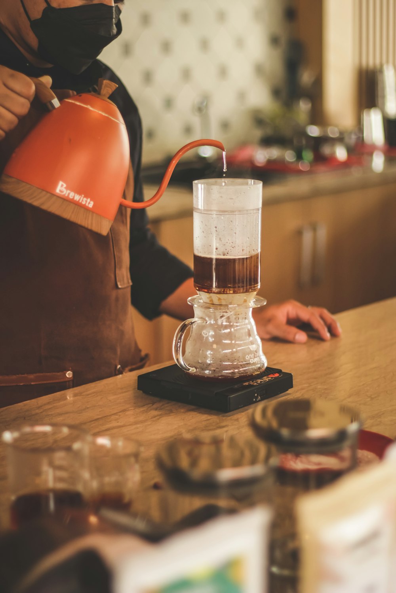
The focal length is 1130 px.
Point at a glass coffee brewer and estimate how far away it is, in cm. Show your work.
Pixel: (225, 283)
Edge pixels: (217, 379), (230, 180)
Apparent span = √((230 - 217)² + (379 - 180)²) = 199 px
True span ≈ 22.3 cm
Depth = focal length × true span / apparent span = 1130 × 22.3 / 199 = 126.6 cm
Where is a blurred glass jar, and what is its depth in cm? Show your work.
Pixel: (304, 462)
Edge pixels: (275, 589), (318, 400)
Apparent span = √((318 - 275)² + (589 - 400)²) = 194 px
True span ≈ 15.3 cm
Depth = focal length × true span / apparent span = 1130 × 15.3 / 194 = 89.1 cm
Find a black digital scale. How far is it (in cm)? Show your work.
Pixel: (214, 389)
Edge pixels: (138, 387), (290, 388)
Apparent span = √((290 - 138)² + (388 - 387)²) = 152 px
True span ≈ 16.7 cm
Depth = focal length × true span / apparent span = 1130 × 16.7 / 152 = 124.2 cm
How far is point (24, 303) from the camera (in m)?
1.47
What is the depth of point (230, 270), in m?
1.25
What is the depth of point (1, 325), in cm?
148.0
